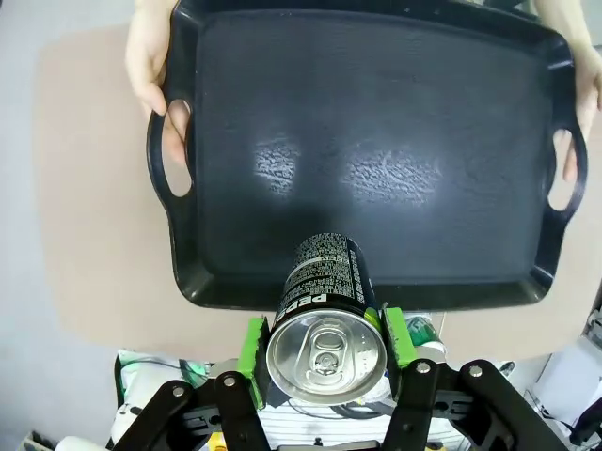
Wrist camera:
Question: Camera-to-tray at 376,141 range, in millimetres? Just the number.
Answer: 312

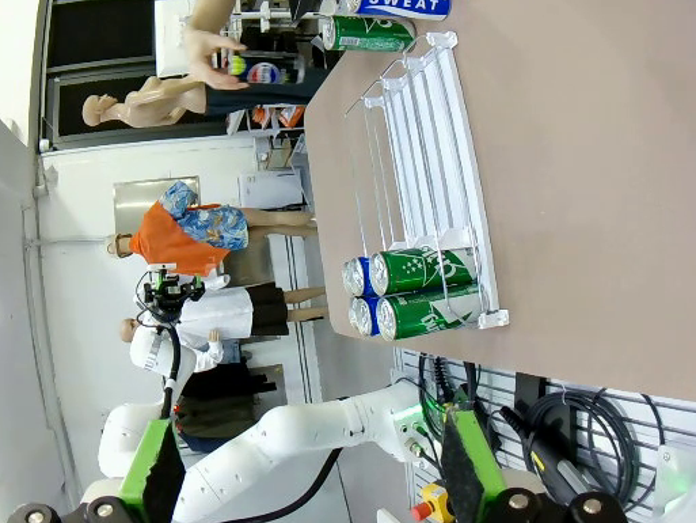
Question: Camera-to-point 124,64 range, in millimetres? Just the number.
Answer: 4161

